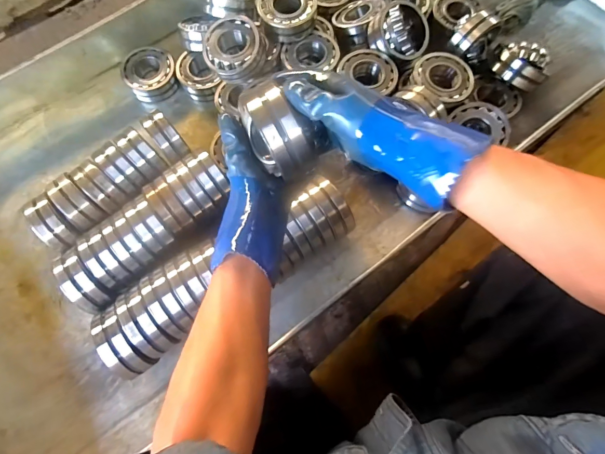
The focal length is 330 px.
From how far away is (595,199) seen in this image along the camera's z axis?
0.265 meters

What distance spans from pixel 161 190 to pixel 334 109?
0.349m

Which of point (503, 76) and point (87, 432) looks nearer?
point (87, 432)

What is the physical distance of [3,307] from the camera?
0.591 m

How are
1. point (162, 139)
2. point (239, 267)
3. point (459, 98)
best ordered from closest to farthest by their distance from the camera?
point (239, 267), point (162, 139), point (459, 98)

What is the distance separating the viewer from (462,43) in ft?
2.262

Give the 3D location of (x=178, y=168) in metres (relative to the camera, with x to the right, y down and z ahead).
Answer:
(-0.217, -0.103, 0.560)

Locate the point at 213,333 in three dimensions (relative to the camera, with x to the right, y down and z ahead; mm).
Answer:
(-91, 106, 339)

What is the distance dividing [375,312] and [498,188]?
48.2 centimetres

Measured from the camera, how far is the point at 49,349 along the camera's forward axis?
0.584 meters

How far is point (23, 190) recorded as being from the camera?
64.7cm

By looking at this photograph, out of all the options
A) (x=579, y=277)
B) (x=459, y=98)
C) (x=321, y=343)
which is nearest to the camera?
(x=579, y=277)

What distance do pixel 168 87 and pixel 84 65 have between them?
7.42 inches

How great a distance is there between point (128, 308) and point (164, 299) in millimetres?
54

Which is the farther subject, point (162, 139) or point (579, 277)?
point (162, 139)

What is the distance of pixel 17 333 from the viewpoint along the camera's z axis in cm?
58.1

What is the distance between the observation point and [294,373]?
2.329 ft

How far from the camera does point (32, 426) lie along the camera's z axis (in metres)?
0.541

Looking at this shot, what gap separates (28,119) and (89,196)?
1.122 ft

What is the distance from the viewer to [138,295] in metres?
0.503

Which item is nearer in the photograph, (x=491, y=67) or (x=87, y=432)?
(x=87, y=432)

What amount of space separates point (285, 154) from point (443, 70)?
19.39 inches

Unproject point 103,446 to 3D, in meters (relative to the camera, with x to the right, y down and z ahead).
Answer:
(-0.318, 0.346, 0.534)
